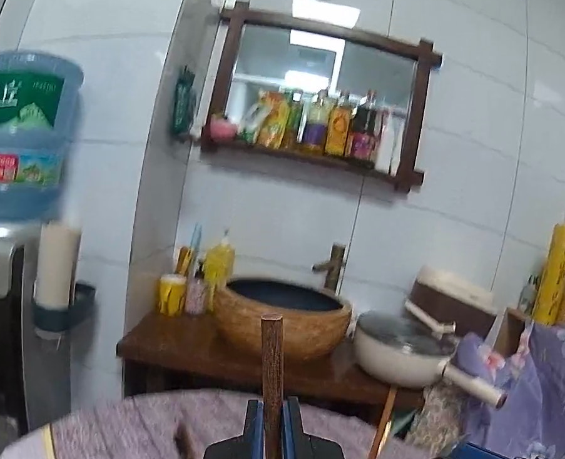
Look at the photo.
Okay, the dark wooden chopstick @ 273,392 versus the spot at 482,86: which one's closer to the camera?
I'd say the dark wooden chopstick @ 273,392.
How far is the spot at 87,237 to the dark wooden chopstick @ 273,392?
I get 91.1 centimeters.
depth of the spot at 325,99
Close to 119.0 centimeters.
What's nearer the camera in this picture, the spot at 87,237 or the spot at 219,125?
The spot at 87,237 is closer to the camera.
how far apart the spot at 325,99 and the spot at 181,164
My estimate is 50.0 centimeters.
